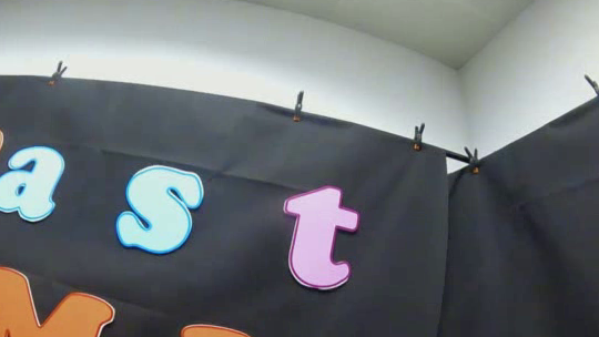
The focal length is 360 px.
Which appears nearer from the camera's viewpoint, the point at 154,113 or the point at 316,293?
the point at 316,293

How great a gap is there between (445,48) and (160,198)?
6.356 feet

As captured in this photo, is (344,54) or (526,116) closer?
(526,116)

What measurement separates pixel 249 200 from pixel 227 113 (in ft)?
0.960

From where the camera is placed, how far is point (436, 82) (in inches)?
77.18

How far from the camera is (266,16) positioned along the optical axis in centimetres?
193.7

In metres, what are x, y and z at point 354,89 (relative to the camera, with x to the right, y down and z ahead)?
(0.298, -0.484, 1.842)

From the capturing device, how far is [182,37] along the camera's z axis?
179.3 cm

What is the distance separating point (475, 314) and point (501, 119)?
1152 mm

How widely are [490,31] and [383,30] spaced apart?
650mm

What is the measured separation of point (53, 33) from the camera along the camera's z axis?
63.70 inches

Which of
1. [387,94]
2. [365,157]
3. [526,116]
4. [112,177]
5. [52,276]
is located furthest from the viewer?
[387,94]

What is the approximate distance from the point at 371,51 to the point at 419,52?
0.356m

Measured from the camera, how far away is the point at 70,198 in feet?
2.347

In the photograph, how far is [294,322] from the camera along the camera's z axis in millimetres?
663

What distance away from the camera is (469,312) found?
27.69 inches

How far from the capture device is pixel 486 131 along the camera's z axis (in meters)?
1.583

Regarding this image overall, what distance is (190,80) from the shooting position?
1.708 m

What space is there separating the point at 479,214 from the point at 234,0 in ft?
6.232

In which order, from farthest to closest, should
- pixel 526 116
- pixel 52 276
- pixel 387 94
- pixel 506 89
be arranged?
pixel 387 94 > pixel 506 89 > pixel 526 116 > pixel 52 276

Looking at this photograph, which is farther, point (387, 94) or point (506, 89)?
point (387, 94)

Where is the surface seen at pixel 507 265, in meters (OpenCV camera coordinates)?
(0.470, 0.214, 0.663)

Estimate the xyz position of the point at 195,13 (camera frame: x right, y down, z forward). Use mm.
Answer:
(-557, -1064, 1855)
